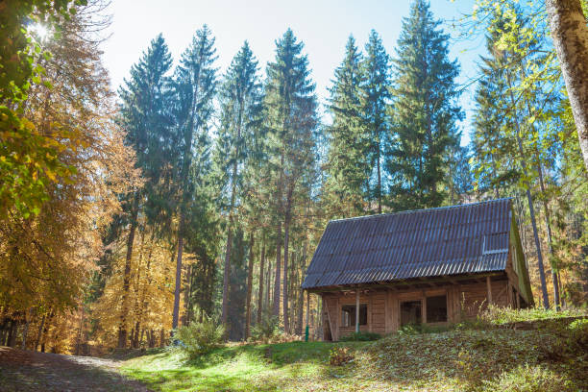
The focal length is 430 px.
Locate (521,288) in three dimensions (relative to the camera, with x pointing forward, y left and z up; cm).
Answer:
(2123, -1134, -463)

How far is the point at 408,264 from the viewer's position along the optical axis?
1933 cm

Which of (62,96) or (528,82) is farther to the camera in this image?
(62,96)

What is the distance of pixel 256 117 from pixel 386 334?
1920 cm

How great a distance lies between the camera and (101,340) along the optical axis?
34.1 metres

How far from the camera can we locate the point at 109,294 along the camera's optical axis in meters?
27.7

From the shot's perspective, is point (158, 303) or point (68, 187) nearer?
point (68, 187)

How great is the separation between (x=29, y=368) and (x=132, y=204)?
18326 mm

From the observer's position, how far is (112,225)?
2911 cm

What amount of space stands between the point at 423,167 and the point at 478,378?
72.4ft

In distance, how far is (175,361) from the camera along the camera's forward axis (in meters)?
19.2

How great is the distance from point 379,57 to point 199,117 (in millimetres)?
14959

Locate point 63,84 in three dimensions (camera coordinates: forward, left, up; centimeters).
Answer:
(1254, 678, 330)

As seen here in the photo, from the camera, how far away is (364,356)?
1345 cm

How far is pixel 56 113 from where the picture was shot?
1157 centimetres

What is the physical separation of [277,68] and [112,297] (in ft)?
64.3

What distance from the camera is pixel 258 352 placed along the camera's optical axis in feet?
57.4

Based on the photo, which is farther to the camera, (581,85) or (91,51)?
(91,51)

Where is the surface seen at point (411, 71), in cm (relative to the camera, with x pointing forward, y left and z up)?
(3225, -892, 943)

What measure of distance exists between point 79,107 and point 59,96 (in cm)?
67

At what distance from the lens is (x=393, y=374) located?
1123cm

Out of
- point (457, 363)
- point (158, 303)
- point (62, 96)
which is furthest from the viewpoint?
point (158, 303)

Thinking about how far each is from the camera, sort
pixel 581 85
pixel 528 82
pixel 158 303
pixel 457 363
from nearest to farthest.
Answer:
pixel 581 85 → pixel 528 82 → pixel 457 363 → pixel 158 303
